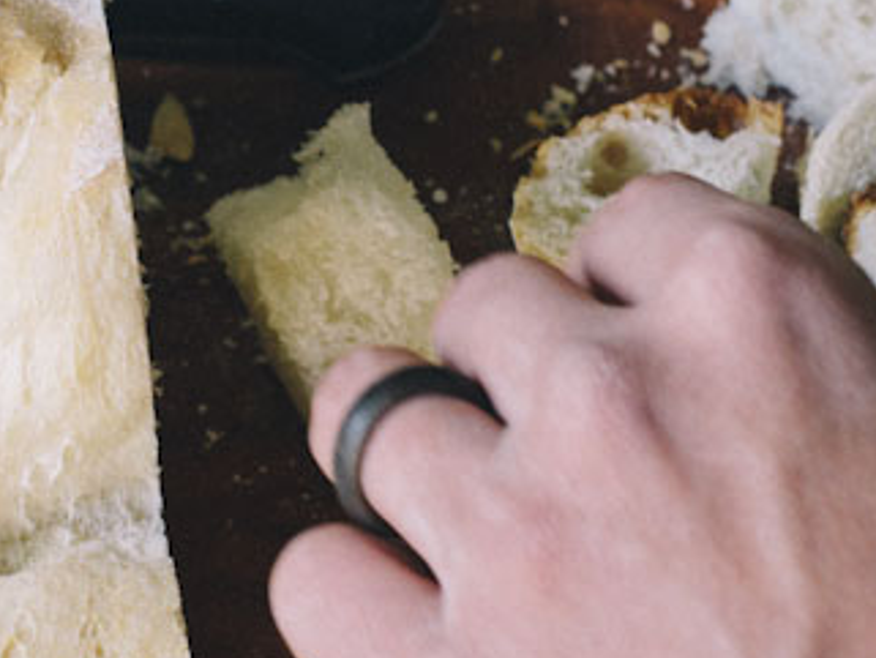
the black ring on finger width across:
2 centimeters
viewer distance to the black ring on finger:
31 centimeters
